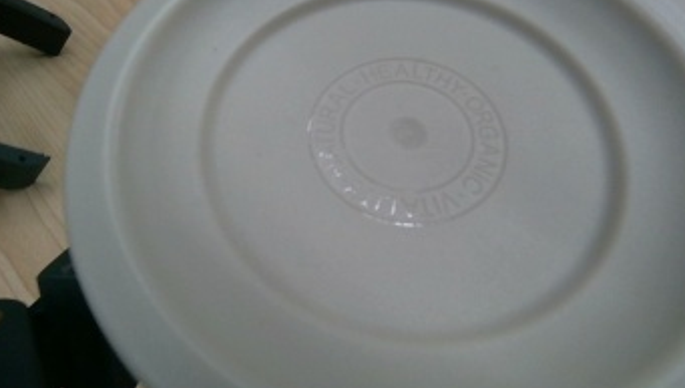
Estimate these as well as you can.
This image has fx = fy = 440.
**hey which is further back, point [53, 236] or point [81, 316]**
Point [53, 236]

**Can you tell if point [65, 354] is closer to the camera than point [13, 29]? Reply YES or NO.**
YES

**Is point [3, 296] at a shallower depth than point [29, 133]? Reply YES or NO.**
YES

